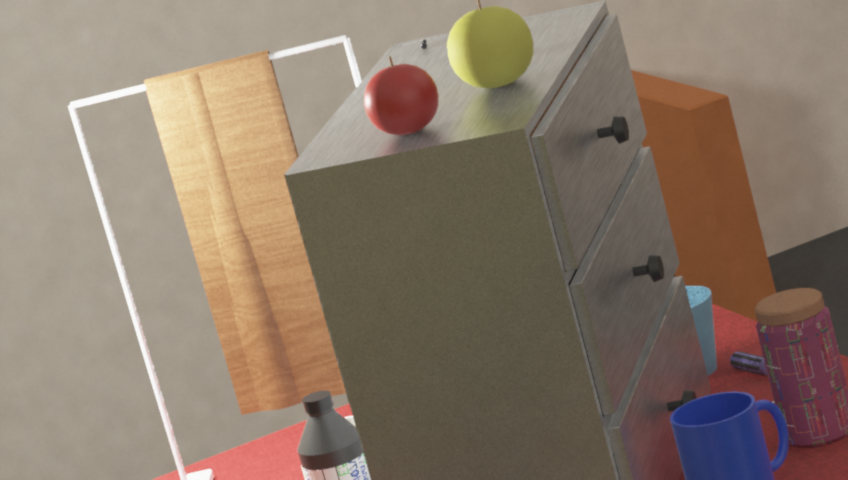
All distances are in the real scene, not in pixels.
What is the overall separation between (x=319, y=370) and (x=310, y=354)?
0.81 inches

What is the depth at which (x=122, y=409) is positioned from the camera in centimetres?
626.0

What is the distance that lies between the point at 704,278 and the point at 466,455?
3283 mm

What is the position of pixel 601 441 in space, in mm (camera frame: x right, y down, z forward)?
(166, 189, 3019)

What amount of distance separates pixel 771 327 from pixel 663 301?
16.6 cm

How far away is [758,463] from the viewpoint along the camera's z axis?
10.165 ft

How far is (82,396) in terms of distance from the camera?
6225mm

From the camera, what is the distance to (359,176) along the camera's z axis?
2.985m

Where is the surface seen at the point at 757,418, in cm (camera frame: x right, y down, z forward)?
(32.1, 17.2, 310.3)

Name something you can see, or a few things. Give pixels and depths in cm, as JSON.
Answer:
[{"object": "jar", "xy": [804, 366], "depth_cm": 321.8}, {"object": "bottle", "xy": [329, 443], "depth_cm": 326.6}]

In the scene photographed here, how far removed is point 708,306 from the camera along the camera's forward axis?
3520 mm

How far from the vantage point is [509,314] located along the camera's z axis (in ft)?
9.834

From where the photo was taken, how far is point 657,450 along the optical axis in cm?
316.1

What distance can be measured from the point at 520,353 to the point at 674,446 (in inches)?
11.71

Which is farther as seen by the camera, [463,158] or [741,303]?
[741,303]

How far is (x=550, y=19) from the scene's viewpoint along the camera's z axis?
3340 millimetres

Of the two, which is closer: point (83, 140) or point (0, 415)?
point (83, 140)
